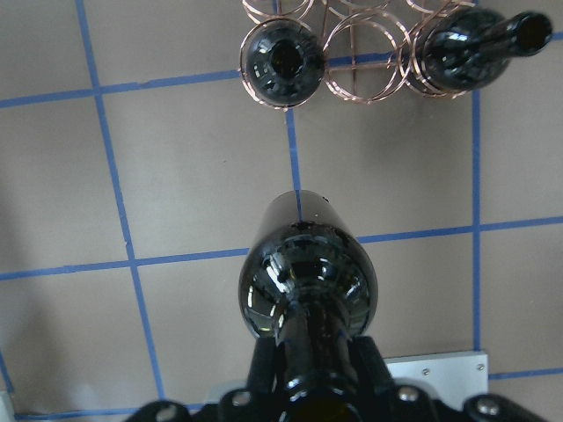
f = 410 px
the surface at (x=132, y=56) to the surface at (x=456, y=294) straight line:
535 mm.
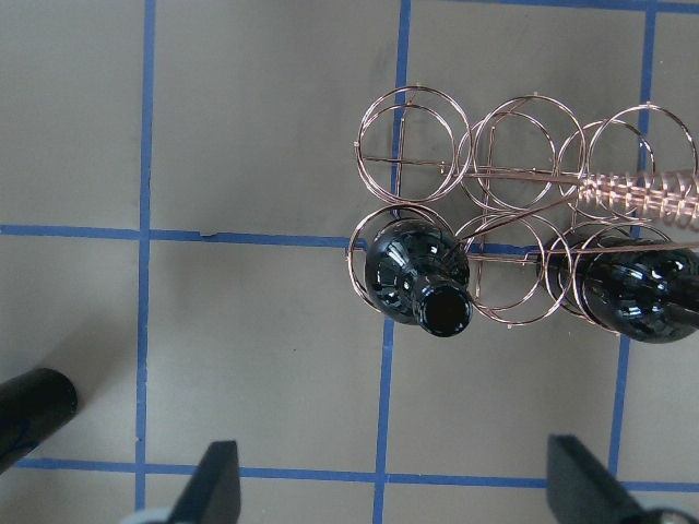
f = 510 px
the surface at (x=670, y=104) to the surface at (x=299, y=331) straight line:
423 mm.
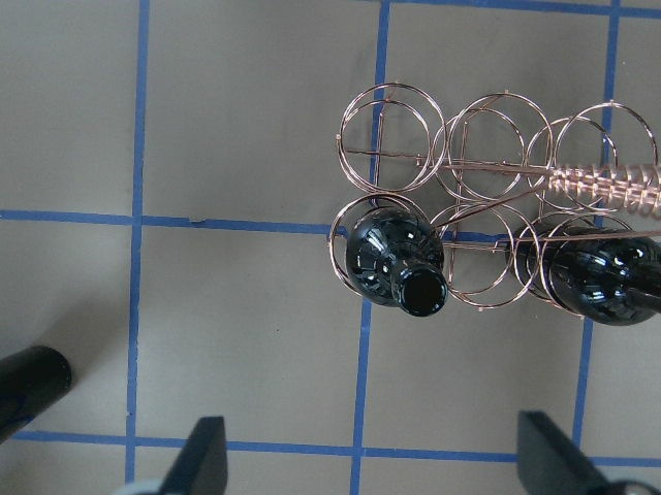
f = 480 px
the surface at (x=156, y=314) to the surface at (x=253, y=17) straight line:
322 mm.
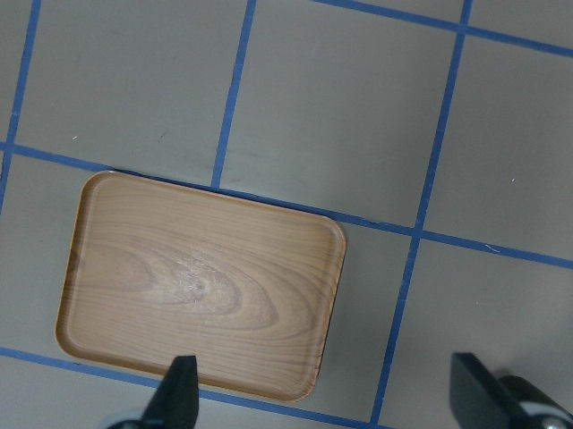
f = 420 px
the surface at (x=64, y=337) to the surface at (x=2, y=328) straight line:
77 mm.
